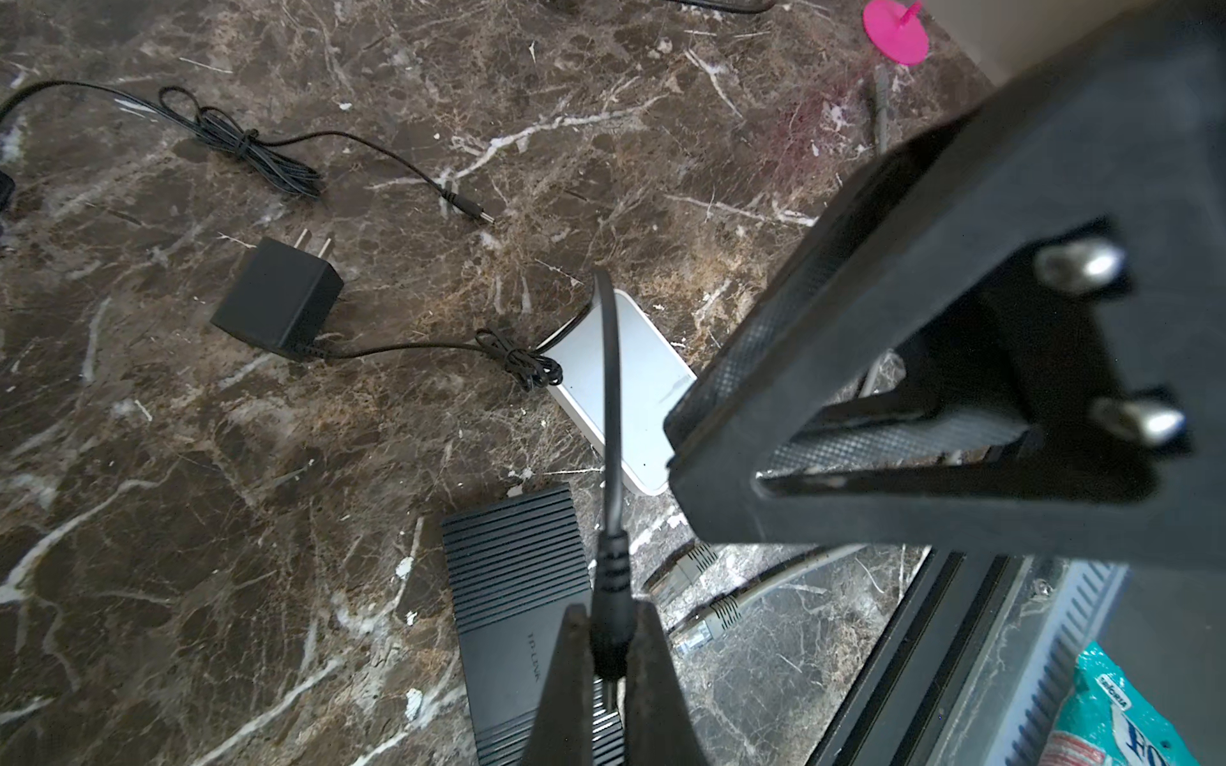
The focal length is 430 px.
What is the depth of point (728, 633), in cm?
25.1
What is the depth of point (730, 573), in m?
0.260
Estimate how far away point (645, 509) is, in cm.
25.7
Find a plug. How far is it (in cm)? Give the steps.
Pixel: (278, 301)
Edge pixels: (254, 346), (304, 249)
Span in the image = √((304 − 254)² + (346 − 249)²) = 109 px
Actual span ≈ 5.1 cm
Depth = focal length × actual span / span in the image = 430 × 5.1 / 109 = 20.1 cm
